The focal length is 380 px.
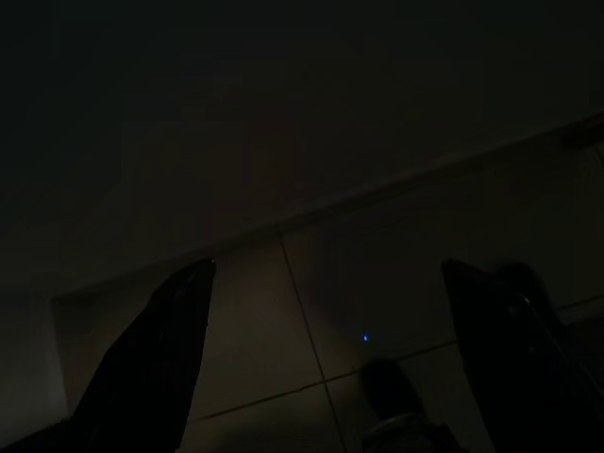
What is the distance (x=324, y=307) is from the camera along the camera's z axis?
0.64 m

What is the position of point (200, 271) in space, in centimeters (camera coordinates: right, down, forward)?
(-2.8, 1.2, 10.3)

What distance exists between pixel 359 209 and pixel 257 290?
22.4 centimetres

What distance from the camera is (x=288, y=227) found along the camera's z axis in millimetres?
661

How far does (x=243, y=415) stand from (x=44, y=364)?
1.071 feet

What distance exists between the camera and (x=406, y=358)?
611 mm

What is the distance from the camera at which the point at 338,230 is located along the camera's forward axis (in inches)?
25.57

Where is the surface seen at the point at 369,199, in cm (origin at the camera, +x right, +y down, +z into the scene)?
(11.5, -4.8, 64.4)

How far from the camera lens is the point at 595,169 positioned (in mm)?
620

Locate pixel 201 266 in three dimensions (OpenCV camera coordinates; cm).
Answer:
(-2.8, 1.1, 10.6)

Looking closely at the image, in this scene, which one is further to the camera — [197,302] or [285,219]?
[285,219]

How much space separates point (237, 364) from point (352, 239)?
0.944 ft

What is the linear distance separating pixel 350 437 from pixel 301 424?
81 mm

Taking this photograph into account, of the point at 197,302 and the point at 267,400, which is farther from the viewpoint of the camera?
the point at 267,400

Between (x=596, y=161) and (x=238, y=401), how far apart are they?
719 mm

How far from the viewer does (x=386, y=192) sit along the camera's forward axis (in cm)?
63.5

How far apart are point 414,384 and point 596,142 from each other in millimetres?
490

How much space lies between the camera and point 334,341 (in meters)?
0.63

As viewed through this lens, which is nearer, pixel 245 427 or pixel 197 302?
pixel 197 302

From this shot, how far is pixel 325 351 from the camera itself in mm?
627

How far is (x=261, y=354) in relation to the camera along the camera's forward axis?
0.64 meters
